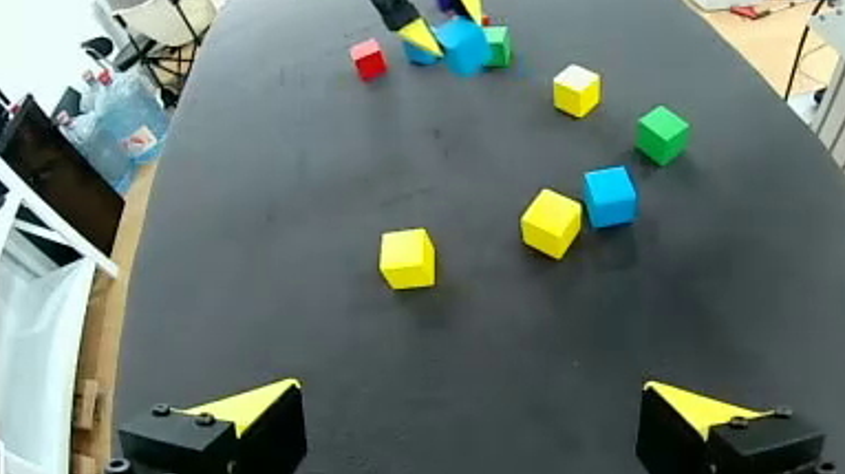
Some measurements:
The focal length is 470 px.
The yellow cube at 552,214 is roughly 3.7 centimetres across.
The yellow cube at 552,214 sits 30.6 centimetres from the camera.
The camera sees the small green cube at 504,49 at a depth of 44.0 centimetres.
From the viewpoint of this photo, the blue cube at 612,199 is 30.5 centimetres away.
